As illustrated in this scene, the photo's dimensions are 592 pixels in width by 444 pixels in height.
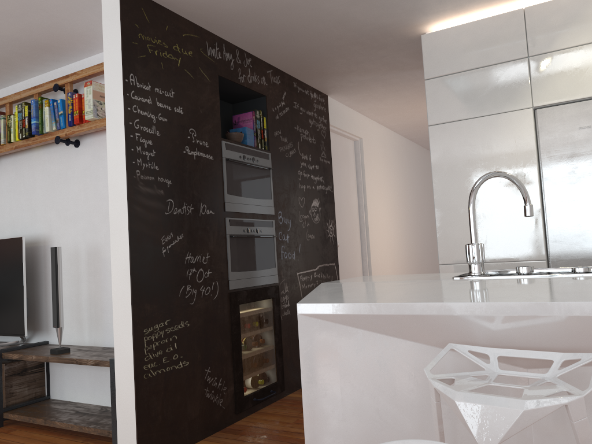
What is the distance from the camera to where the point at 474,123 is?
10.6 feet

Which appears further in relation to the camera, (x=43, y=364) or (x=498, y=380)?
(x=43, y=364)

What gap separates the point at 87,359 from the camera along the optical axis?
3035 mm

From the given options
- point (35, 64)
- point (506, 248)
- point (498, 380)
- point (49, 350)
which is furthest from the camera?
point (35, 64)

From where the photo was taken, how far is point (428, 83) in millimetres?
3394

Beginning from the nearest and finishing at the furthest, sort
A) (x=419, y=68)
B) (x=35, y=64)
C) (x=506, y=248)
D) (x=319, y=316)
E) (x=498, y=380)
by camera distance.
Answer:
1. (x=498, y=380)
2. (x=319, y=316)
3. (x=506, y=248)
4. (x=35, y=64)
5. (x=419, y=68)

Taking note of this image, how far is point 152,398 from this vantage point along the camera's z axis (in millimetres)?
2646

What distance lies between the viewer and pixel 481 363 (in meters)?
1.33

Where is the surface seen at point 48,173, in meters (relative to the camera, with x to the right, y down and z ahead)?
(-1.84, -0.36, 3.81)

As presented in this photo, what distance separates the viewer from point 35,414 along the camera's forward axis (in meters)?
3.34

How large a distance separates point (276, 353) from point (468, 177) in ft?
5.86

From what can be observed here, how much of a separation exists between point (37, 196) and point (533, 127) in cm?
349

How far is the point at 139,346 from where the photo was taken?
260 cm

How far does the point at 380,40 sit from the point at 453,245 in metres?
1.54

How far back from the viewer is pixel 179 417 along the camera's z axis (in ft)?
9.19

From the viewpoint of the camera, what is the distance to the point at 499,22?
3.18 metres

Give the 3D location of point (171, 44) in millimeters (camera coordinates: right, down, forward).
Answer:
(-728, -1036, 2997)

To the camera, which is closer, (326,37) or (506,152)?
(506,152)

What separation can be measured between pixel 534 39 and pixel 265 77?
1.85 meters

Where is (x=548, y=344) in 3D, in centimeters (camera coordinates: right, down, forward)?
(66, 32, 133)

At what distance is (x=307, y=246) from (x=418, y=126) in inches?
112

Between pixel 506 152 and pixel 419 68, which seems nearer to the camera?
pixel 506 152

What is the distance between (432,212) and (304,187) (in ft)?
13.2
